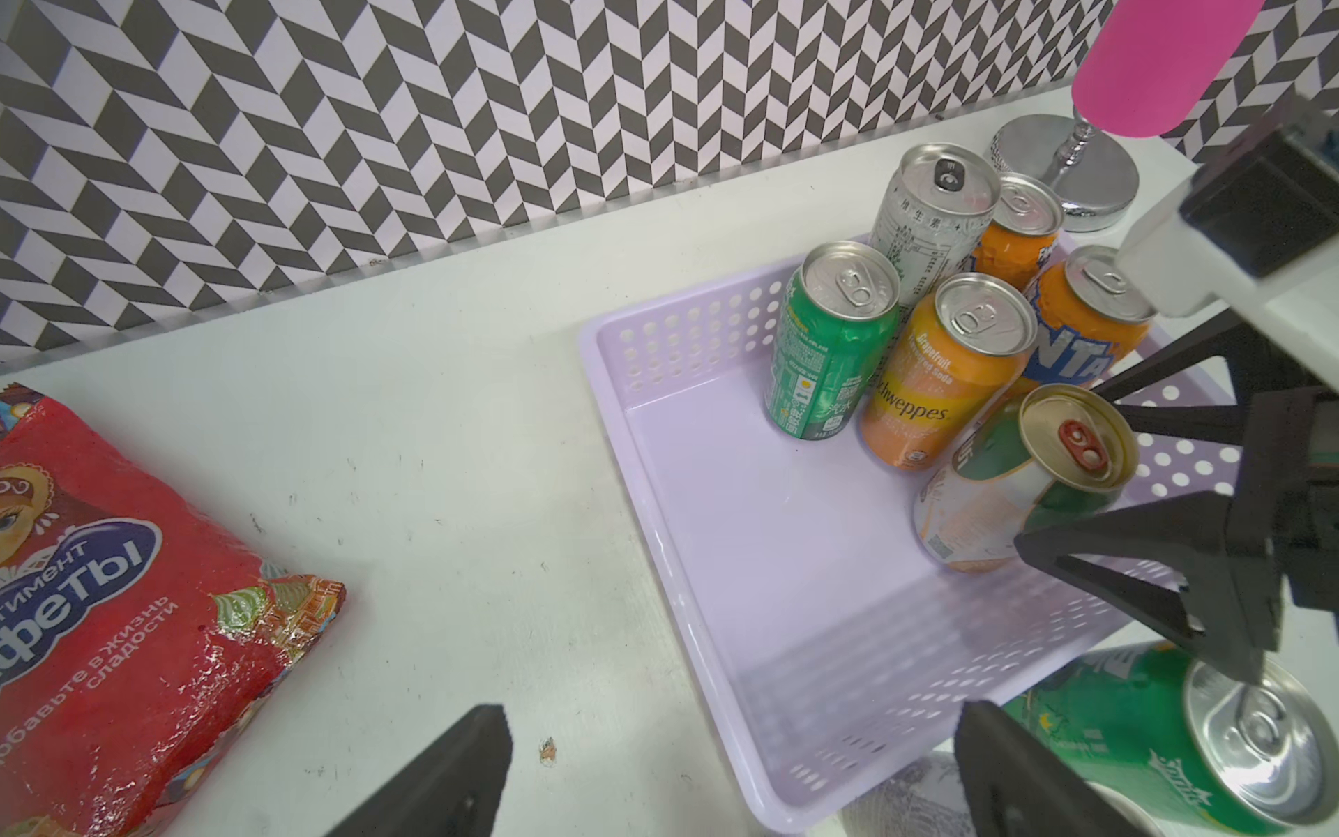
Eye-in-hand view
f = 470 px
the lavender basket or the green-and-gold can near [1043, 466] farther away: The lavender basket
the green can near [839, 318]_width: 0.060 m
dist the green-and-gold can near [1043, 466] to the green can near [839, 318]: 0.114 m
